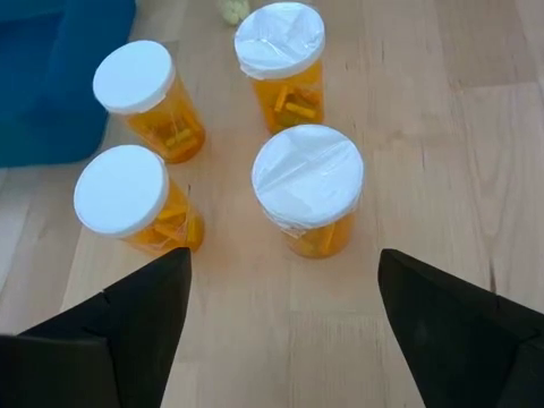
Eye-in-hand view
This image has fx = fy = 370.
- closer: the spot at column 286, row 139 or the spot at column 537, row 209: the spot at column 286, row 139
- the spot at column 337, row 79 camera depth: 10.0 inches
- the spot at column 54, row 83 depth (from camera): 8.3 inches
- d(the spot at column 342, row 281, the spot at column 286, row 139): 3.4 inches
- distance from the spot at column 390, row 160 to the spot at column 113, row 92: 6.3 inches
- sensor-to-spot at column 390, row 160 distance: 8.8 inches
